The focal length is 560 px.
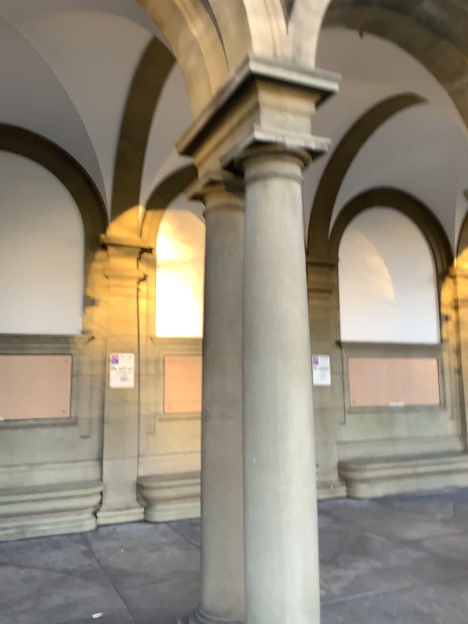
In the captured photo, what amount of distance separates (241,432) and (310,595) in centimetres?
94

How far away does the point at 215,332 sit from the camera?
3.75 m

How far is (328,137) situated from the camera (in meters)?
3.39

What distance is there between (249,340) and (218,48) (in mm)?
2042

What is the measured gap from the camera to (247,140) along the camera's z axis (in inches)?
127

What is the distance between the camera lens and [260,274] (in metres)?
3.16

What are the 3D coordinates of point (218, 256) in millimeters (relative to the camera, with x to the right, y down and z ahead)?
(-107, -383, 3801)

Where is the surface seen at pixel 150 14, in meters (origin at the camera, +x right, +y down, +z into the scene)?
(-0.63, -2.24, 4.14)

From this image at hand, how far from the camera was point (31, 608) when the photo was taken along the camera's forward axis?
413 centimetres

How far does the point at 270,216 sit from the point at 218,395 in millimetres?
1238

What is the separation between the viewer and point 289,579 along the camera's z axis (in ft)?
9.66

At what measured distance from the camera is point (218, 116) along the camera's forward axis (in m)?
3.66

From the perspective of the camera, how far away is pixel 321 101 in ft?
11.0

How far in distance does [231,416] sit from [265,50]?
2274mm

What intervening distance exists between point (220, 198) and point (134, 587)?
312 cm

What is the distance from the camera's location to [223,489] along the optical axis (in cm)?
360

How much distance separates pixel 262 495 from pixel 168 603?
5.91 ft

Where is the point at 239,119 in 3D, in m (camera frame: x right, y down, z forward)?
(0.03, -1.18, 3.37)
